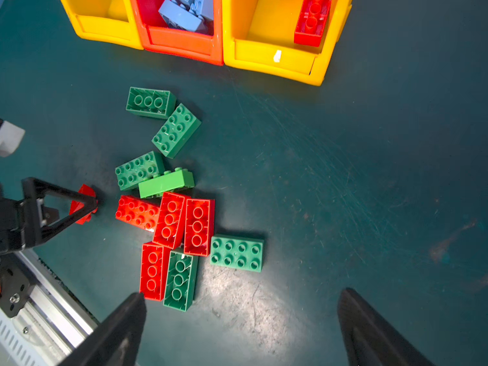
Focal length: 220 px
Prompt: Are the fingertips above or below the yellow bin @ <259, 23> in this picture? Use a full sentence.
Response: The fingertips appear below the yellow bin @ <259, 23> in the picture.

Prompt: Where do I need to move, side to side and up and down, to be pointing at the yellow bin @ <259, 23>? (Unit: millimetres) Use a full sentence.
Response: Lining up the fingers on the yellow bin @ <259, 23> means moving them 39 mm right and 131 mm up.

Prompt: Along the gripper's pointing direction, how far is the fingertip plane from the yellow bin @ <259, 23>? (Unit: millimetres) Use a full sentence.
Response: Along the gripper's pointing direction, the yellow bin @ <259, 23> lies ahead of the fingertips by 282 mm.

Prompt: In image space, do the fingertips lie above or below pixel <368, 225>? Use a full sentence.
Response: The fingertips appear below pixel <368, 225> in the picture.

